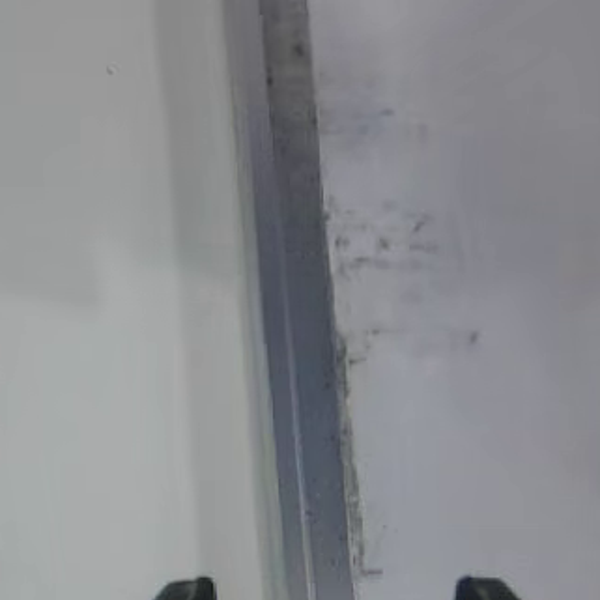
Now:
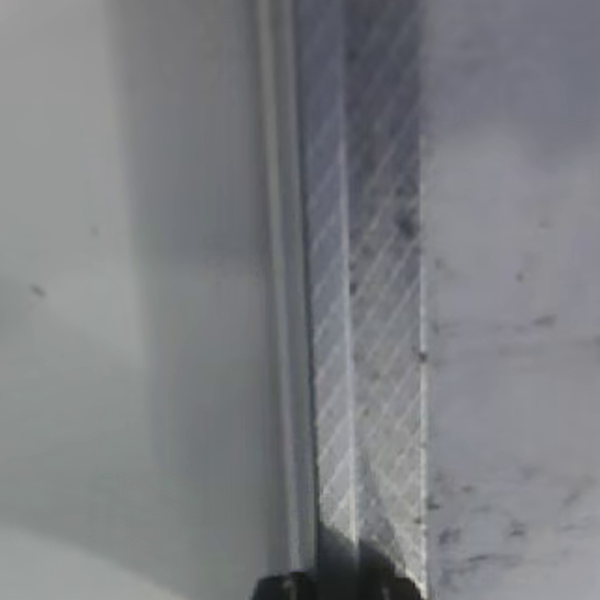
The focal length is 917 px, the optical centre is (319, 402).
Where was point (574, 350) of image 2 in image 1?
[408, 139]
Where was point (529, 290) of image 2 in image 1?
[377, 103]
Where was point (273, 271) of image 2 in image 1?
[237, 93]
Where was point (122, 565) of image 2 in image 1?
[153, 255]
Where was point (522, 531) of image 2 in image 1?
[388, 248]
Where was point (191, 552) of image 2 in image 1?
[192, 253]
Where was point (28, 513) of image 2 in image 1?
[104, 216]
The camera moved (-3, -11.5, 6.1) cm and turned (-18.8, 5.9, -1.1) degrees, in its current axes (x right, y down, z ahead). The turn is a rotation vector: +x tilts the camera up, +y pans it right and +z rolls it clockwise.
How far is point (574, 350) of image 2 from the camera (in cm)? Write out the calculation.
In image 1: (408, 139)
Lens distortion: small
Without the rotation = (408, 139) rotated by (18.8, -5.9, 1.1) degrees = (328, -232)
Shift in y = -232 − 350 = -582 px
Pixels from centre = -232 − 402 = -634 px
Depth = (focal length × move down − pixels from centre × move ahead) / shift = (917 × (-11.5) − (-634) × 6.1) / (-582) = (-10545.5 − (-3867.4)) / (-582) = -6678.1 / (-582) = 11.5 cm
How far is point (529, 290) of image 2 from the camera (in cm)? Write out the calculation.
In image 1: (377, 103)
Lens distortion: small
Without the rotation = (377, 103) rotated by (18.8, -5.9, 1.1) degrees = (294, -284)
Shift in y = -284 − 290 = -574 px
Pixels from centre = -284 − 402 = -686 px
Depth = (focal length × move down − pixels from centre × move ahead) / shift = (917 × (-11.5) − (-686) × 6.1) / (-574) = (-10545.5 − (-4184.6)) / (-574) = -6360.9 / (-574) = 11.1 cm
